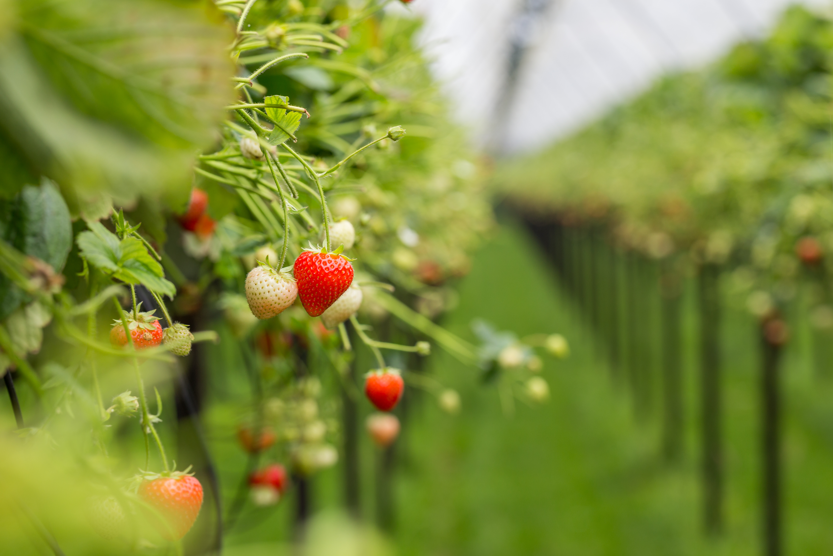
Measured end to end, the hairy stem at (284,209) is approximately 64 millimeters.
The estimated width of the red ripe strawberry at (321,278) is 35 millimeters.
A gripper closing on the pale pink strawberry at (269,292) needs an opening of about 30 millimeters.
